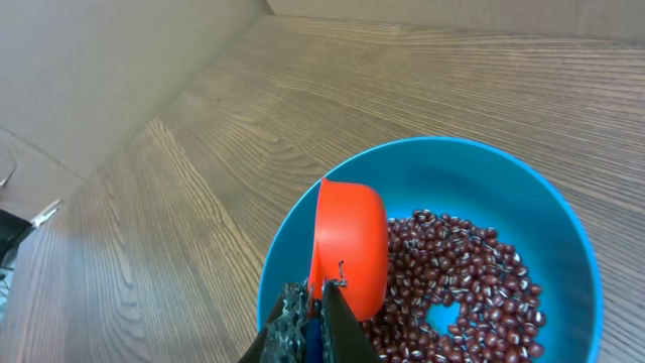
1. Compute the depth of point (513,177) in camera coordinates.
It's roughly 170 millimetres from the lens.
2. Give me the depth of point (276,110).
It's about 526 millimetres away.
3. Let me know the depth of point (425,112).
Estimated at 363 millimetres.
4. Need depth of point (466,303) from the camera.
Its depth is about 190 millimetres.
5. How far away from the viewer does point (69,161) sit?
759 millimetres, roughly.
